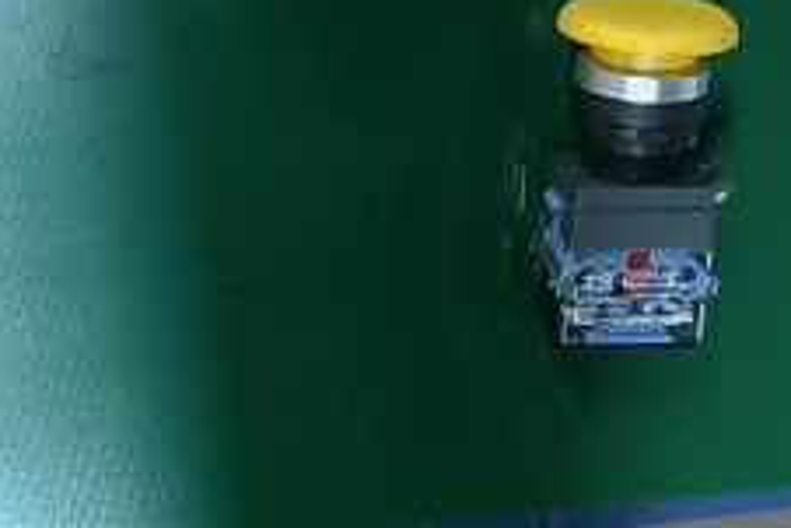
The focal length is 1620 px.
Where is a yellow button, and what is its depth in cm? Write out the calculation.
Pixel: (649, 33)
Edge pixels: (561, 31), (736, 31)
Size in the image = 736 - 561 = 175 px
True size ~ 3.8 cm
Depth = focal length * true size / size in the image = 1620 * 3.8 / 175 = 35.2 cm
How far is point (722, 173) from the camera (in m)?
0.365
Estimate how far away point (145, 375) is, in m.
0.390
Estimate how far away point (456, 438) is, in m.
0.398
